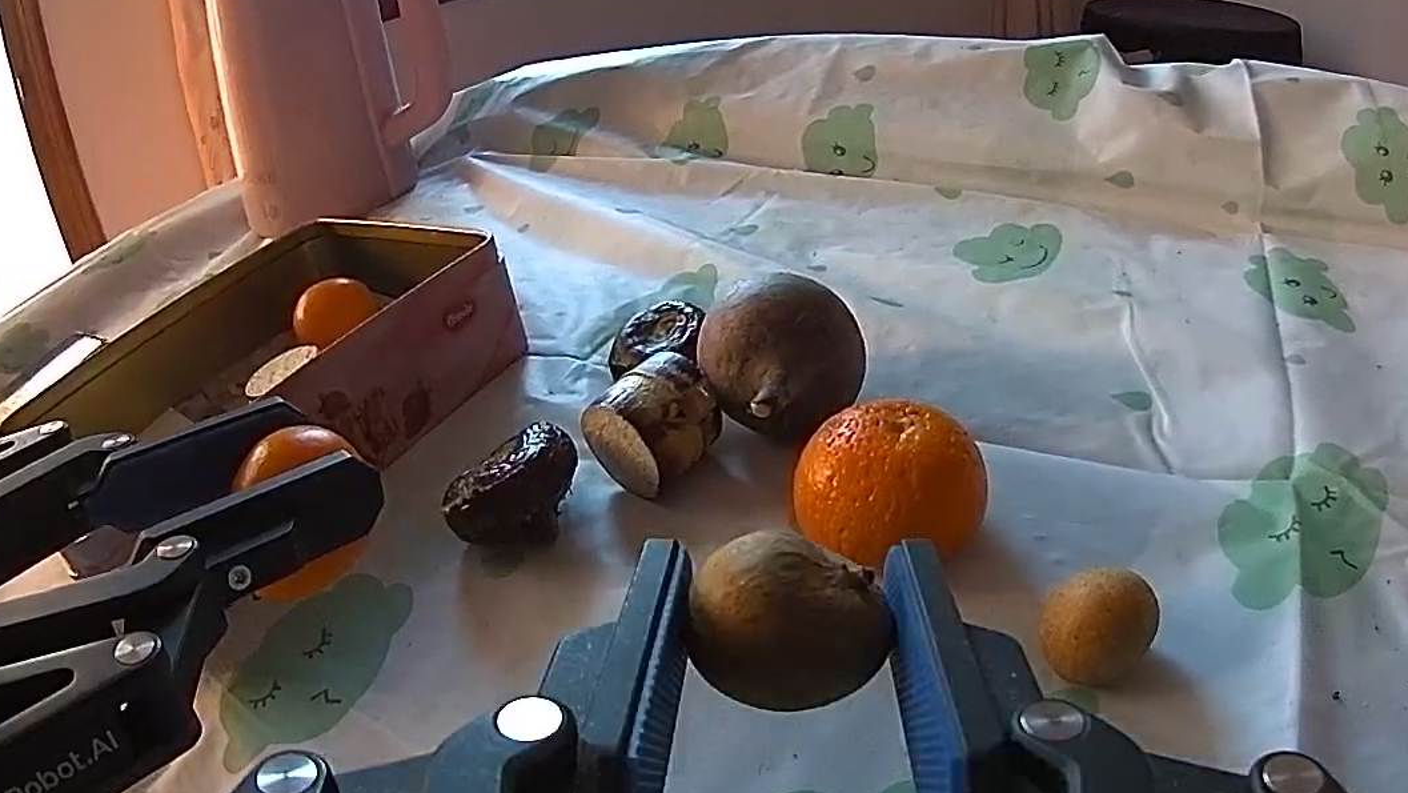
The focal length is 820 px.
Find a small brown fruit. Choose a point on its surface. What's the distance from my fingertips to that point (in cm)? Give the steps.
Where the fingertips would meet: pixel (787, 576), depth ≈ 12.9 cm
Small brown fruit: pixel (789, 627), depth ≈ 10.1 cm
Ahead = object depth - fingertip depth = 10.1 - 12.9 = -2.8 cm
Right of the fingertips ≈ 0.0 cm
Down from the fingertips ≈ -0.1 cm
Straight-line distance = sqrt(ahead^2 + right^2 + down^2) = sqrt((-2.8)^2 + 0.0^2 + (-0.1)^2) = 2.8 cm
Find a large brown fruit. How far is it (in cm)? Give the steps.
Pixel: (782, 355)
Edge pixels: (720, 401), (845, 304)
Size in pixels = sqrt((845 - 720)^2 + (401 - 304)^2) = 158 px
True size ≈ 4.4 cm
Depth = focal length * true size / size in pixels = 820 * 4.4 / 158 = 22.8 cm
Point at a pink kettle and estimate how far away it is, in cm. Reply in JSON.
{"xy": [323, 120], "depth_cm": 47.2}
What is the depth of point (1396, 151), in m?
0.303
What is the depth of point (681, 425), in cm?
22.3
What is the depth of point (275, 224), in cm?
48.8
